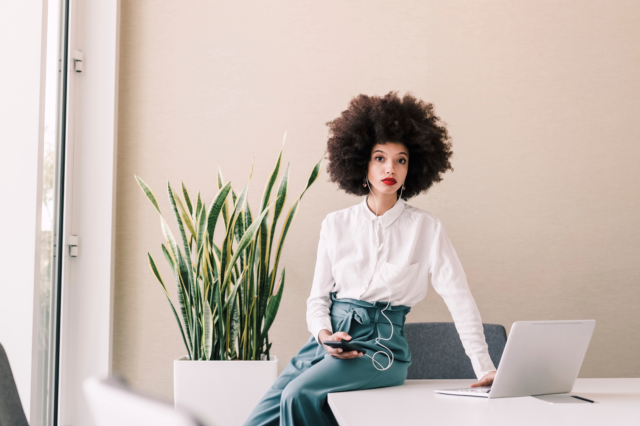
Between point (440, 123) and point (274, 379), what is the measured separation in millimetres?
1516

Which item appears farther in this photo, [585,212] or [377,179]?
[585,212]

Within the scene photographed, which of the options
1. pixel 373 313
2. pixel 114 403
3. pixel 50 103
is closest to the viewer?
pixel 114 403

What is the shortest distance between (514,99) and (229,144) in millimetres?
1488

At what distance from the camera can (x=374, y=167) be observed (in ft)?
6.09

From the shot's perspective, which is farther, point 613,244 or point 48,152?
point 613,244

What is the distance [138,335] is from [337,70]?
1.66 meters

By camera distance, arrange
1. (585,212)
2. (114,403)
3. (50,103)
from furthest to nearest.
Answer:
(585,212), (50,103), (114,403)

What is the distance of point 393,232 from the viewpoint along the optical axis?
178 cm

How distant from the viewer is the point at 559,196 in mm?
2681

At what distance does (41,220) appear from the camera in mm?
1985

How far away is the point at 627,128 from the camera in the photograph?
2730mm

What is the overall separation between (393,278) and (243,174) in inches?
46.7

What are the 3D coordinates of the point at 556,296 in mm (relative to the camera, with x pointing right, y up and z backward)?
(1199, -422, -2647)

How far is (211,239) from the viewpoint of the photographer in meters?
2.15

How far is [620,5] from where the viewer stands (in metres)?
2.77

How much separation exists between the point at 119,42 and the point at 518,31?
6.73 ft

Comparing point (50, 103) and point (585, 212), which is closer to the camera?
point (50, 103)

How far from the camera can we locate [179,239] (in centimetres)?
258

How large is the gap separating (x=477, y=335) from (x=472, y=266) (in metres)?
1.06

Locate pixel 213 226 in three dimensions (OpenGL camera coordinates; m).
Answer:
(-0.45, -0.05, -2.16)

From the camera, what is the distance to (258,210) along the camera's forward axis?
102 inches

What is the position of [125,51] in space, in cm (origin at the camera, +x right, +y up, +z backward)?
(-98, 82, -261)
